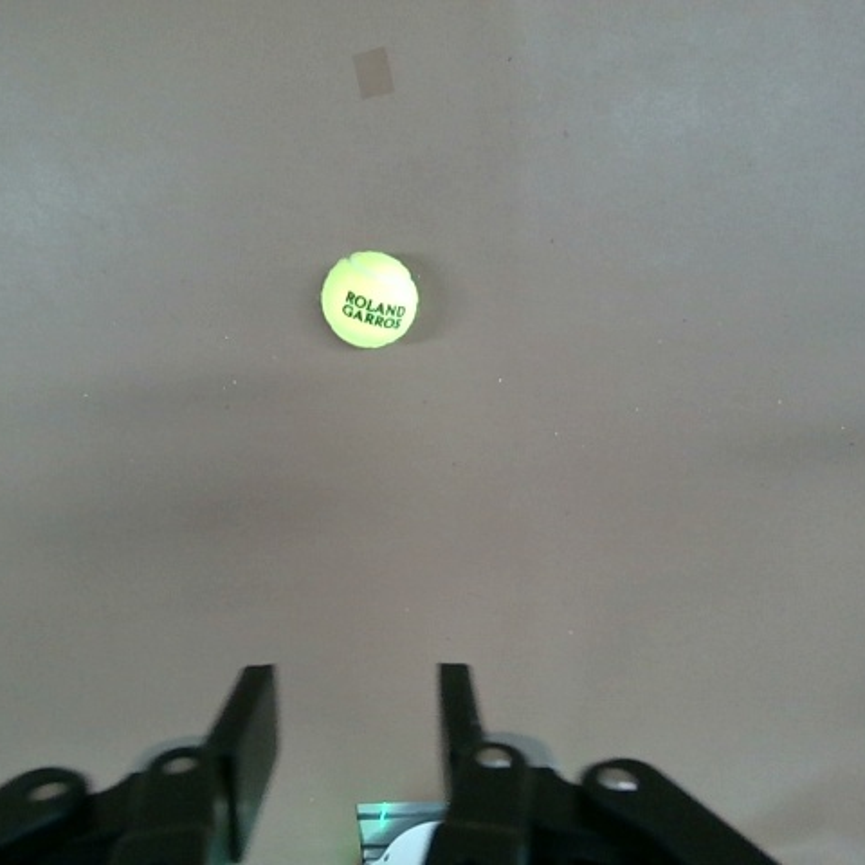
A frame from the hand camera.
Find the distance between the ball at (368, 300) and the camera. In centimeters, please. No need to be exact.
About 47 cm.
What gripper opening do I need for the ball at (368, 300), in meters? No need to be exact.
0.07 m wide.
